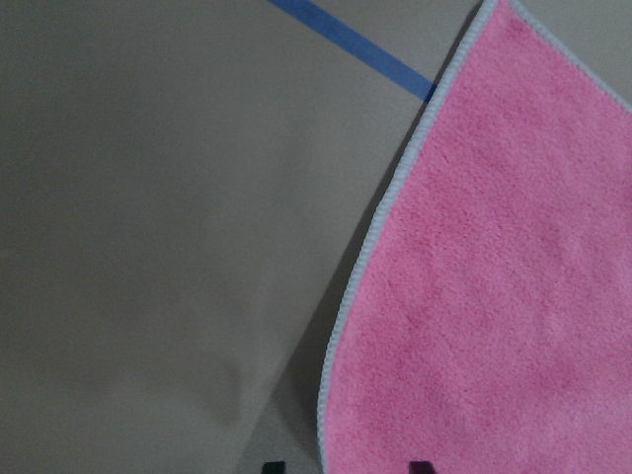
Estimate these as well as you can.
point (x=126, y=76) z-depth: 17.3 cm
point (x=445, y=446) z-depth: 21.0 cm
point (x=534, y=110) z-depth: 22.5 cm
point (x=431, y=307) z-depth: 20.8 cm
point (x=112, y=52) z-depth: 17.2 cm
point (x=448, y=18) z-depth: 21.5 cm
